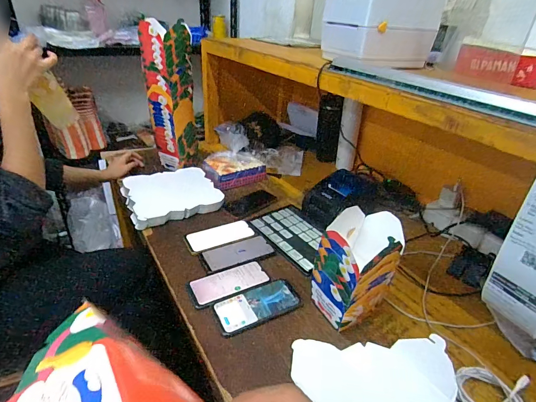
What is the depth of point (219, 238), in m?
0.83
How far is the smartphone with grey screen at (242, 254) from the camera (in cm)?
78.7
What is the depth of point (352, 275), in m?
0.54
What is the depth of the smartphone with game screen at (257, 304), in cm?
65.2
